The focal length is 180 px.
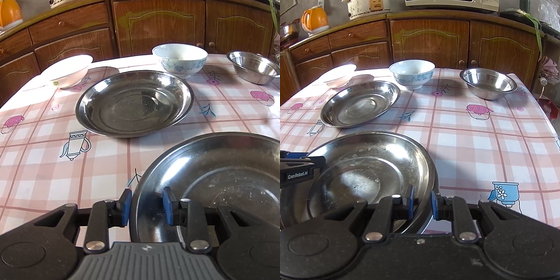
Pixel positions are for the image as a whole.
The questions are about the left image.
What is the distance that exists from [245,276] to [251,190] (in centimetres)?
15.3

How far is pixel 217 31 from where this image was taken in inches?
24.03

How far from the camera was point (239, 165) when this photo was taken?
181mm

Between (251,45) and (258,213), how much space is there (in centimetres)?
82.9

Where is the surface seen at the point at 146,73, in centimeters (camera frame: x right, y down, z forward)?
(1.2, -14.7, 37.0)

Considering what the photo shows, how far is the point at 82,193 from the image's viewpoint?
213 millimetres

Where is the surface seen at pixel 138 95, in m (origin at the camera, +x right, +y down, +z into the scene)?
(-0.003, -0.090, 0.351)

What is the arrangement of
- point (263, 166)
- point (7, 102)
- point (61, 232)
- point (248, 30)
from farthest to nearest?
point (248, 30) → point (7, 102) → point (263, 166) → point (61, 232)

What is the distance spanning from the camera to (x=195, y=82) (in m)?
0.382

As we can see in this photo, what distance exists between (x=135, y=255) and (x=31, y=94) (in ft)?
1.762

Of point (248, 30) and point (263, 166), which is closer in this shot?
point (263, 166)

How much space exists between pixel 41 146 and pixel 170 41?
0.644m

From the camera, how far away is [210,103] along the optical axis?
12.57 inches

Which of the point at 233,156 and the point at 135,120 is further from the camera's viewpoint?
the point at 135,120

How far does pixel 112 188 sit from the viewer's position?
21.4 centimetres

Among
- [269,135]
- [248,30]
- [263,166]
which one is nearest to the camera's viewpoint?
[263,166]

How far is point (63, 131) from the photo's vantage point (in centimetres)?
30.4

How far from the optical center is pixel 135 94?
355 mm

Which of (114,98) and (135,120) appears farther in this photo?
(114,98)

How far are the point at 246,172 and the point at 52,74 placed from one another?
0.508 meters

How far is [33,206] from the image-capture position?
202 mm

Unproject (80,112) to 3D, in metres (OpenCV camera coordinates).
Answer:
(-0.105, -0.049, 0.297)

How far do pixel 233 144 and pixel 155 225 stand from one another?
128mm
